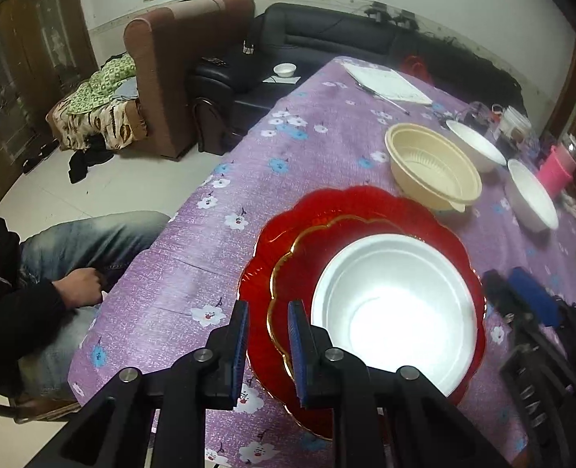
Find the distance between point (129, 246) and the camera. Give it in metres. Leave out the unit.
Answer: 0.434
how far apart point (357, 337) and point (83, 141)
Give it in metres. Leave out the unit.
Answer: 2.145
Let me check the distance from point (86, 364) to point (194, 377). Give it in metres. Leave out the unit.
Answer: 0.173
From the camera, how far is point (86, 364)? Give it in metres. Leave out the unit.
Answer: 0.140
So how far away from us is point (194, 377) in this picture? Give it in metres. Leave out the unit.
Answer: 0.065
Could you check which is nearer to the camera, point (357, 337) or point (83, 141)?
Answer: point (357, 337)
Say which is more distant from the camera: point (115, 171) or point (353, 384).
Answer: point (115, 171)
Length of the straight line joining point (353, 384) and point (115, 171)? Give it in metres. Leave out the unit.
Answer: 1.773
